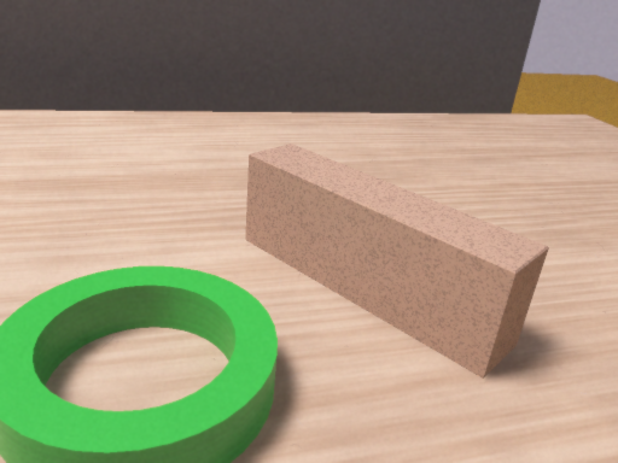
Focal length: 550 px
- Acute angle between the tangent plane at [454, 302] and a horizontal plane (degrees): 90 deg
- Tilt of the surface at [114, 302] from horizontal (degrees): 90 deg
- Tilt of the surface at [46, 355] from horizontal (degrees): 90 deg
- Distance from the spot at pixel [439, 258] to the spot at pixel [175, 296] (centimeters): 12.1cm
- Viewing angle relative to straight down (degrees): 62 deg
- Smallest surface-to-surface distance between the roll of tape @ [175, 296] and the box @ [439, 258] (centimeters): 6.0cm
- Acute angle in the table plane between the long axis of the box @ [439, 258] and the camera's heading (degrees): 49 deg
